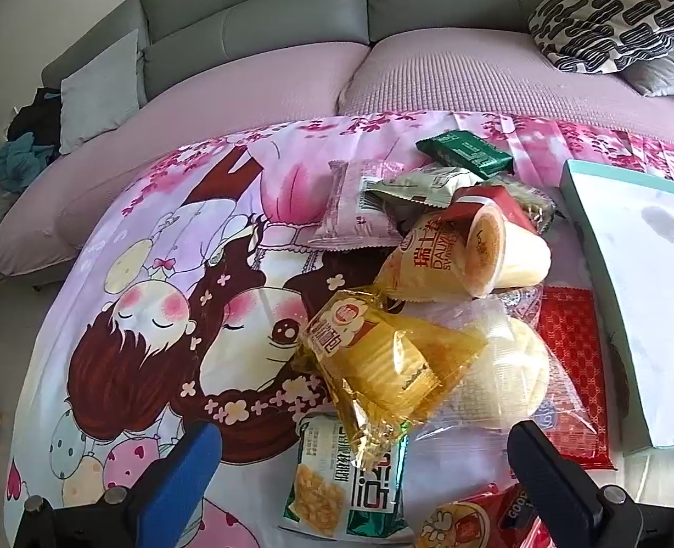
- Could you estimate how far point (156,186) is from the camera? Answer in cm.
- 39.1 centimetres
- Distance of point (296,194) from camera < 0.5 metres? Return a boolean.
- true
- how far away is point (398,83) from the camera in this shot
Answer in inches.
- 17.7 inches
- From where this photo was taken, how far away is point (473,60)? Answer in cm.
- 45.0 centimetres
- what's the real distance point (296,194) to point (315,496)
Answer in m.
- 0.241 metres
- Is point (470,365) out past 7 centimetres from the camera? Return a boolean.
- true
